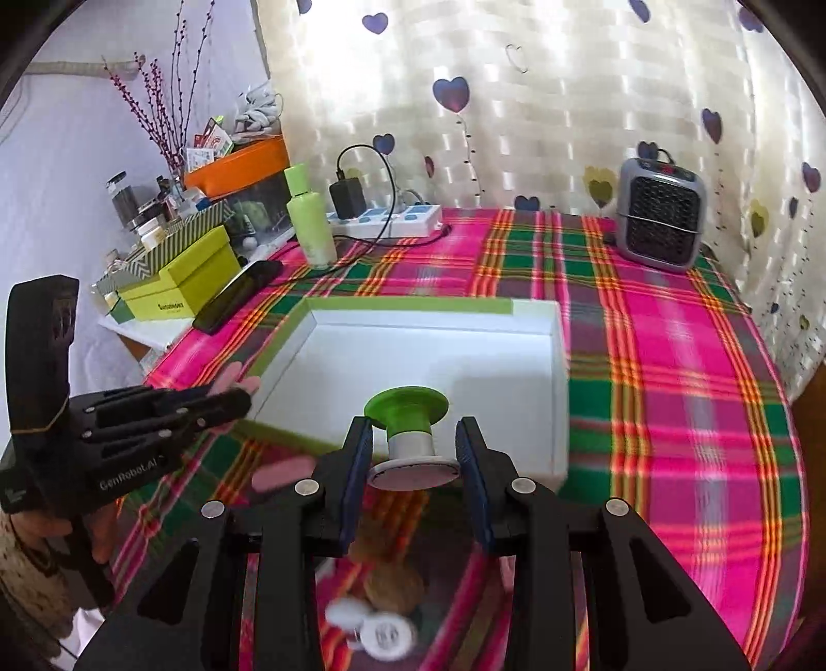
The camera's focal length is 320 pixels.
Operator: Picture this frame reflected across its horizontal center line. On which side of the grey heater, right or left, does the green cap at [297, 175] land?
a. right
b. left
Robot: b. left
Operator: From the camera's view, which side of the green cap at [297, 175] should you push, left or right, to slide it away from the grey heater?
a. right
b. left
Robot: a. right
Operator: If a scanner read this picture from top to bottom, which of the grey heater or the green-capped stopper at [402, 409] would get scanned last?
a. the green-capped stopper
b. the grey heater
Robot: a. the green-capped stopper
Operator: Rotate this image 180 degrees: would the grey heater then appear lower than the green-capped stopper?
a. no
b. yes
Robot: b. yes
